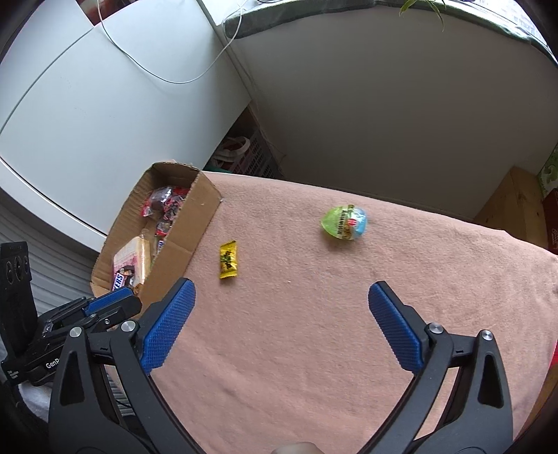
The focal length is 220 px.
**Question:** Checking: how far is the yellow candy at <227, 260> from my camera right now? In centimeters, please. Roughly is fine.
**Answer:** Approximately 25 centimeters

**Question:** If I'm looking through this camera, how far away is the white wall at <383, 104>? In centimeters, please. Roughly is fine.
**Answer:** Approximately 49 centimeters

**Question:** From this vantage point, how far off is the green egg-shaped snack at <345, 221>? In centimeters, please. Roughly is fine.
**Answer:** Approximately 22 centimeters

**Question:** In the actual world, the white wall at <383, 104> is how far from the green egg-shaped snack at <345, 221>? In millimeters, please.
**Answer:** Approximately 486 millimeters

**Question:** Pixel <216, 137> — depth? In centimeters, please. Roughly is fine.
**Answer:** Approximately 60 centimeters

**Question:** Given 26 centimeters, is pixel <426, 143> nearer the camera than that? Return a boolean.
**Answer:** False

